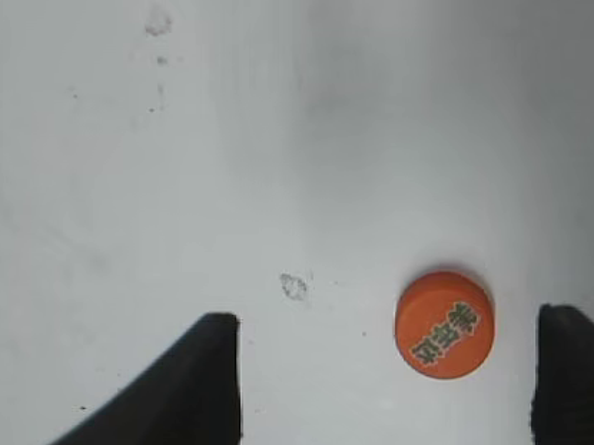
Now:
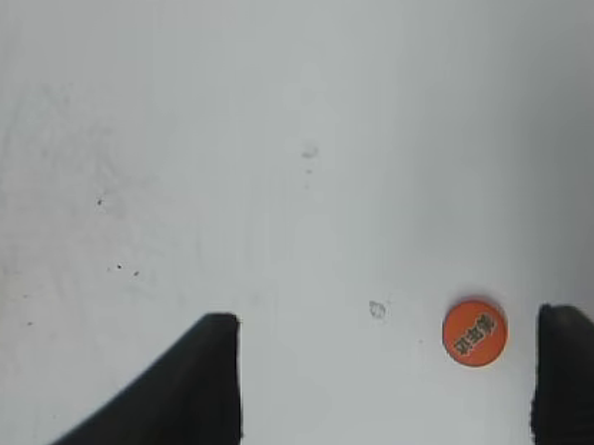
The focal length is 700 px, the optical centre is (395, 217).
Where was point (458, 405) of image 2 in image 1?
[422, 419]
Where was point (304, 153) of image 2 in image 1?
[149, 34]
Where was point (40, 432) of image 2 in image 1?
out of view
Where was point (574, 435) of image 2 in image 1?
on the gripper
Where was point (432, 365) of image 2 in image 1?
[382, 366]
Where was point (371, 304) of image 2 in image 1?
[283, 278]
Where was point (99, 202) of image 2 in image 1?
out of view
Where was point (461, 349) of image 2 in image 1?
[424, 355]
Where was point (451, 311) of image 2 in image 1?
[408, 294]
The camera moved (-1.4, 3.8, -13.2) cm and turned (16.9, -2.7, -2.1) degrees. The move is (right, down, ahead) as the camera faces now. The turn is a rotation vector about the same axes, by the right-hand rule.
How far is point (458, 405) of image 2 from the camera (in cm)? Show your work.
In image 1: (422, 419)
Lens distortion: small
With the camera's turn undone = (422, 419) rotated by (-16.9, 2.7, 2.1) degrees = (449, 674)
Parallax in y = 674 - 405 = 269 px
Pixels from centre = 674 - 217 = 457 px
Depth = (focal length × move down - pixels from centre × move ahead) / parallax = (700 × 3.8 - 457 × (-13.2)) / 269 = (2660 - (-6032.4)) / 269 = 8692.4 / 269 = 32.3 cm
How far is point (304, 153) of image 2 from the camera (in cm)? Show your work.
In image 1: (149, 34)
Lens distortion: small
With the camera's turn undone = (149, 34) rotated by (-16.9, 2.7, 2.1) degrees = (196, 238)
Parallax in x = 196 - 304 = -108 px
Pixels from centre = 196 - 395 = -199 px
Depth = (focal length × move right - pixels from centre × move ahead) / parallax = (700 × (-1.4) - (-199) × (-13.2)) / (-108) = (-980 - 2626.8) / (-108) = -3606.8 / (-108) = 33.4 cm
